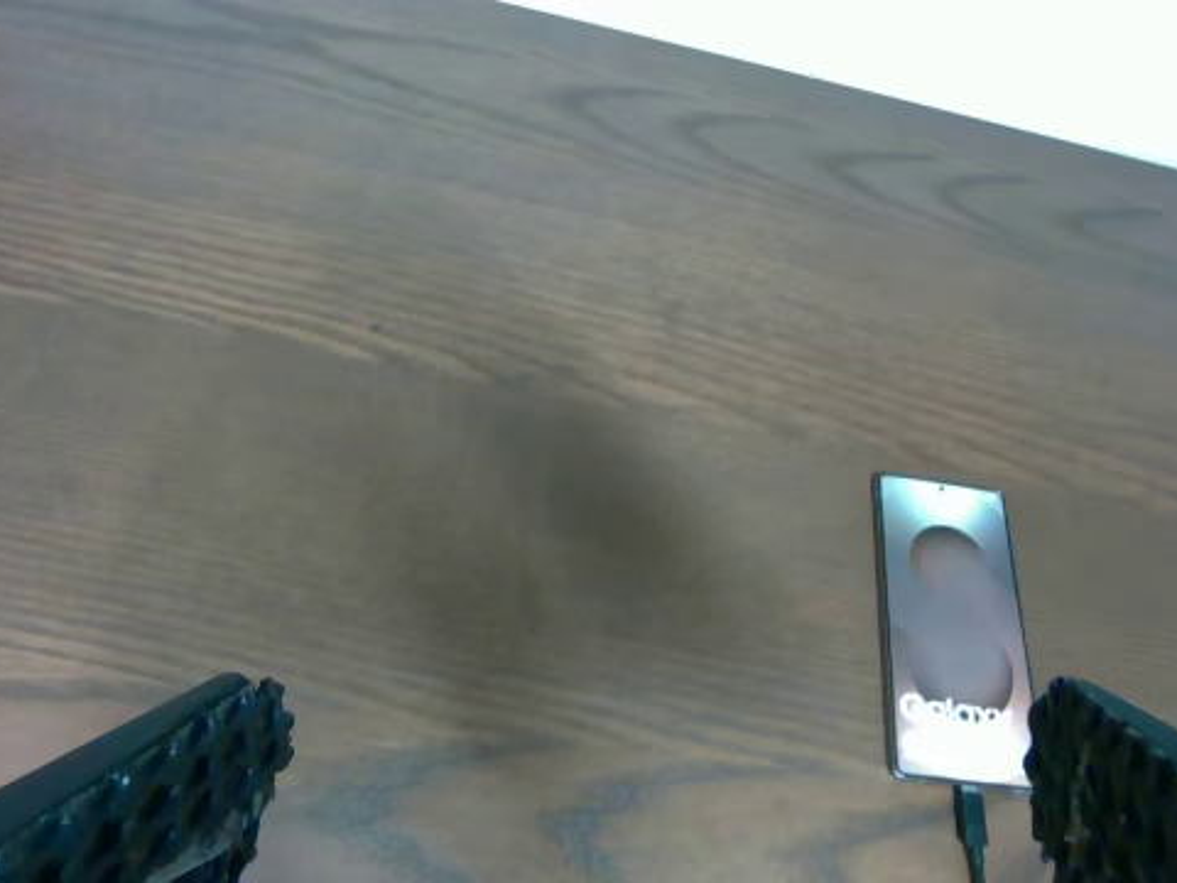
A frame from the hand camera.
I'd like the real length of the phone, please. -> 6.2 inches.
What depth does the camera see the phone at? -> 15.9 inches.
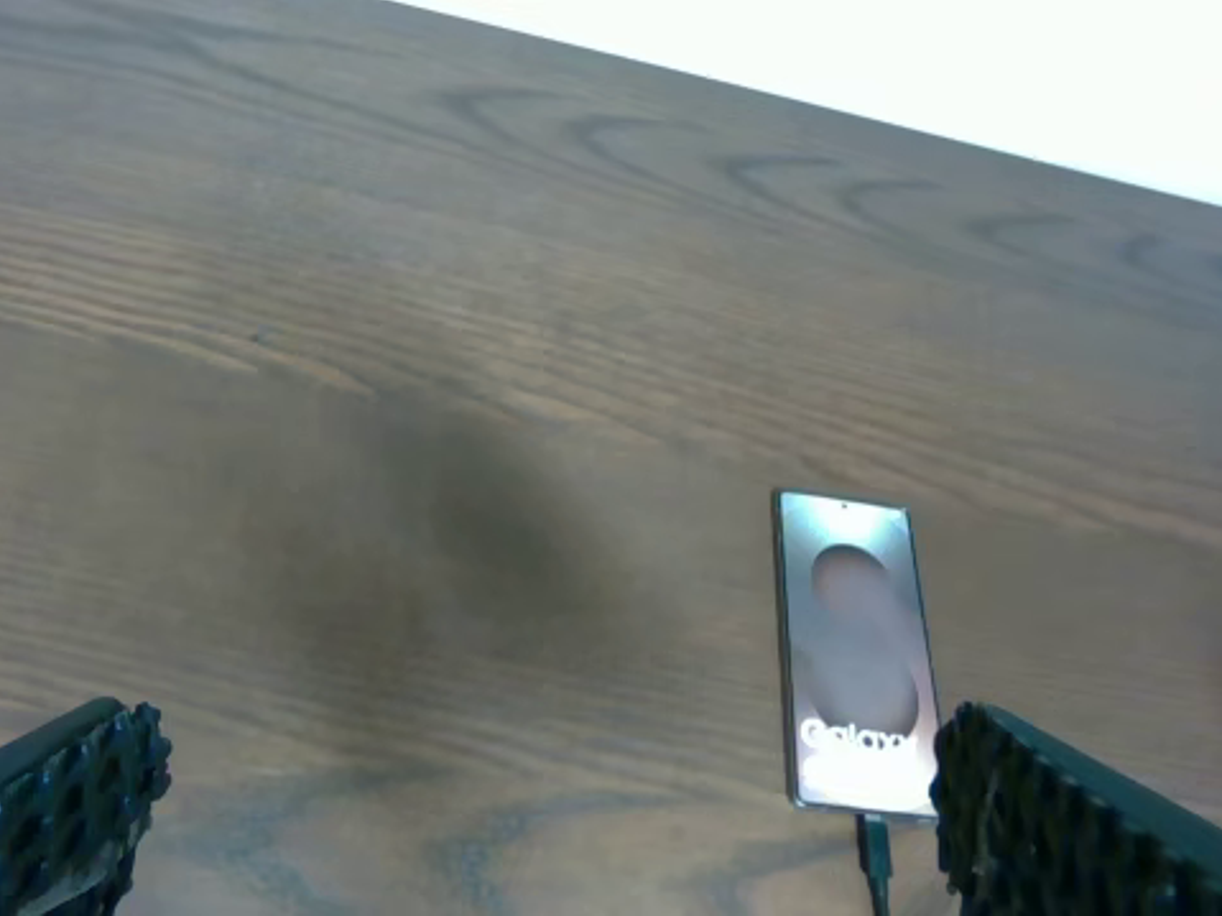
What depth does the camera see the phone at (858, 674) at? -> 15.9 inches.
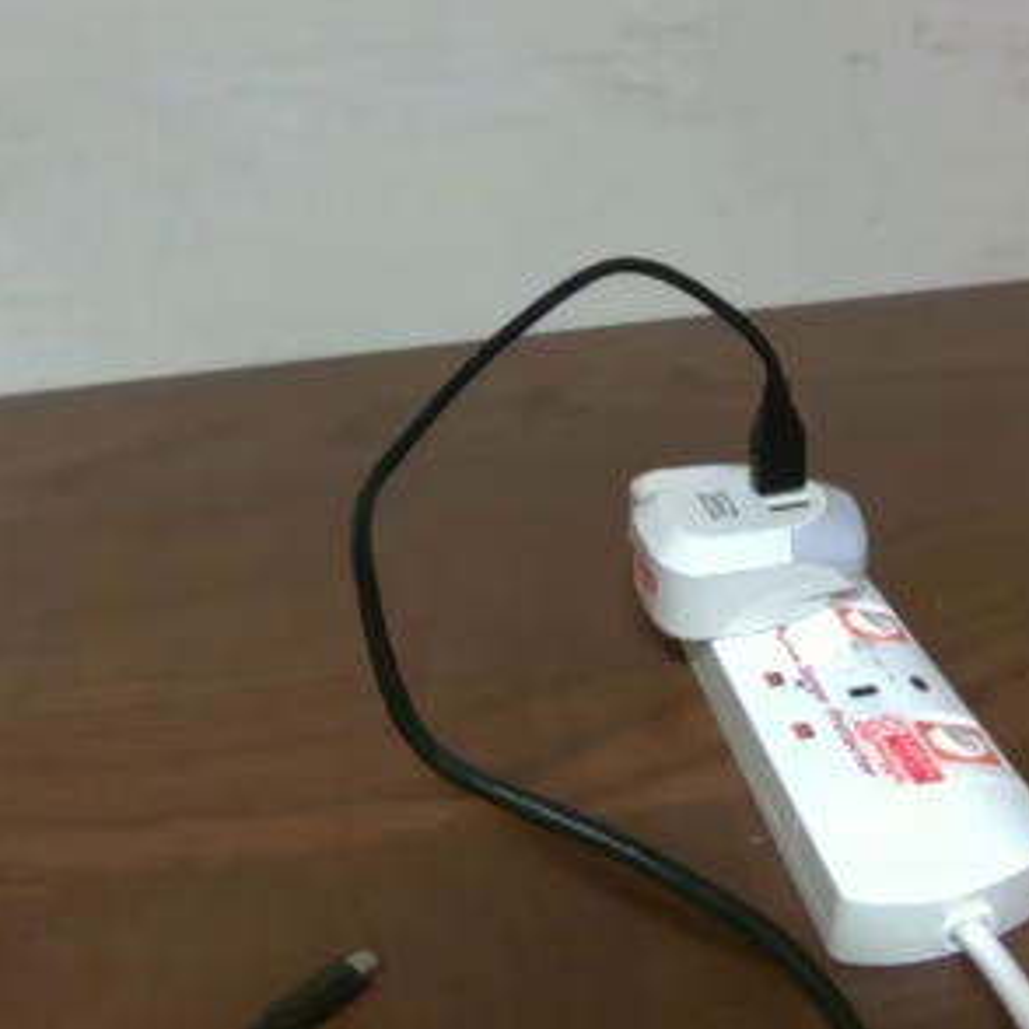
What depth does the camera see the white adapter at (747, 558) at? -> 13.4 inches.
